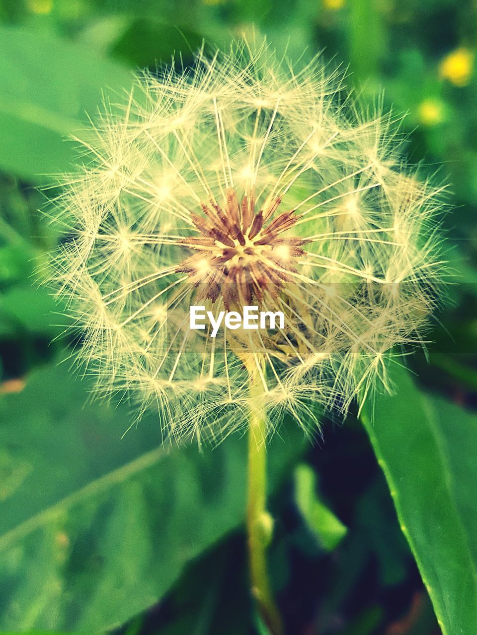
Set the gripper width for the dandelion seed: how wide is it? 4.6 cm.
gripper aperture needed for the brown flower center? 1.4 cm.
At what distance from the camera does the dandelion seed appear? 9.9 cm.
